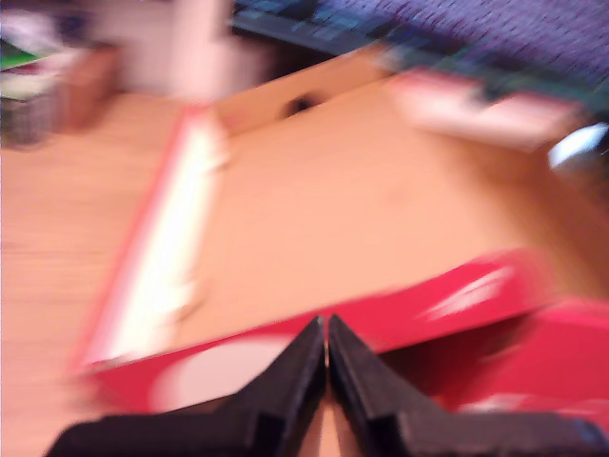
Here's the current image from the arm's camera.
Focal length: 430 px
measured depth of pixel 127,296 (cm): 24
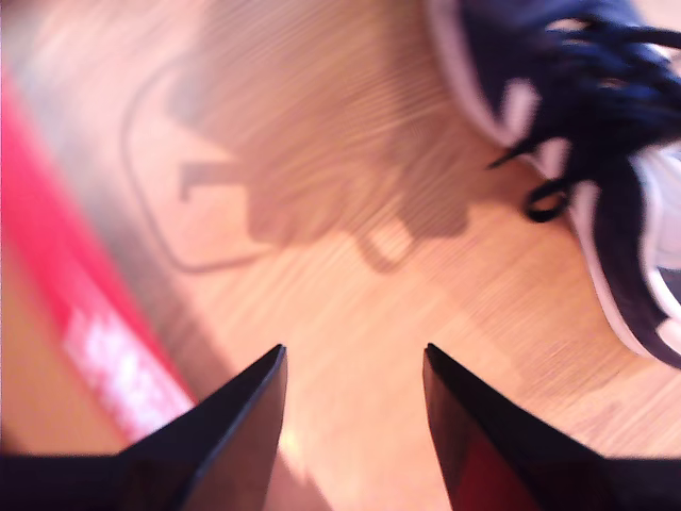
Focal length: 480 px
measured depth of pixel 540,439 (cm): 8
